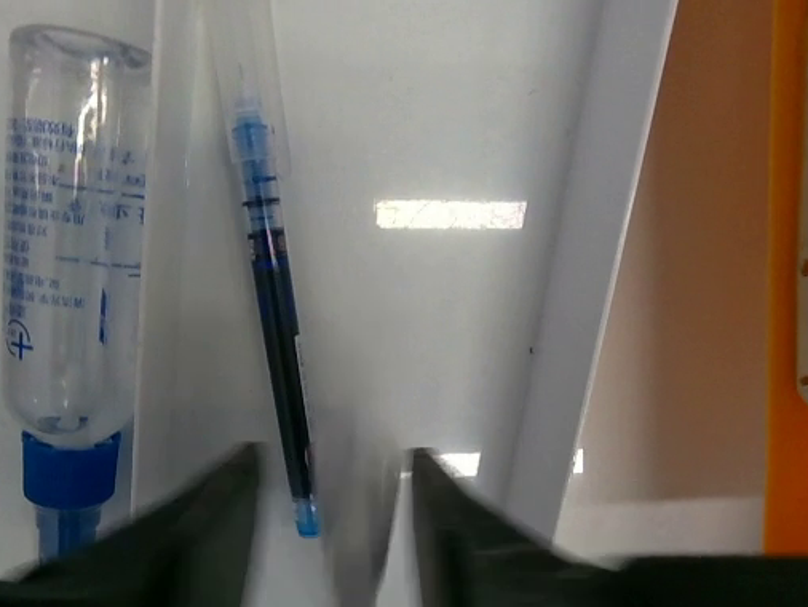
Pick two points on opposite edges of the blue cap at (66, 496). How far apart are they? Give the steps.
Physical span ≈ 2.0 cm
Edge pixels: (26, 496), (109, 496)
Apparent span = 109 - 26 = 83 px
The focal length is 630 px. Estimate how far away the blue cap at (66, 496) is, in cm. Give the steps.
Distance = focal length · physical span / apparent span = 630 · 2.0 / 83 = 15.2 cm
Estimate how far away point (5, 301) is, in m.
0.14
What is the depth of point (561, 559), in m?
0.08
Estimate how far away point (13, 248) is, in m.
0.14
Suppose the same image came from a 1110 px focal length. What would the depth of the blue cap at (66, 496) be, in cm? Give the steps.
Distance = focal length · physical span / apparent span = 1110 · 2.0 / 83 = 26.7 cm
